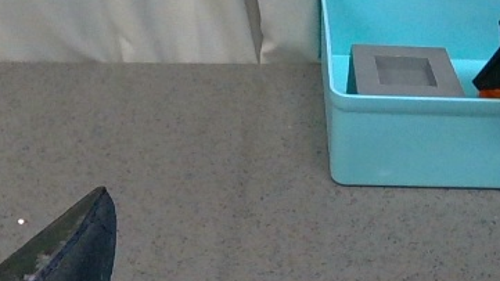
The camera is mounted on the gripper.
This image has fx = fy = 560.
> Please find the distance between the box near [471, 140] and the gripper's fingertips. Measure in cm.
36.9 centimeters
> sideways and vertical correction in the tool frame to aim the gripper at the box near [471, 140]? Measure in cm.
13.8 centimeters right and 18.3 centimeters down
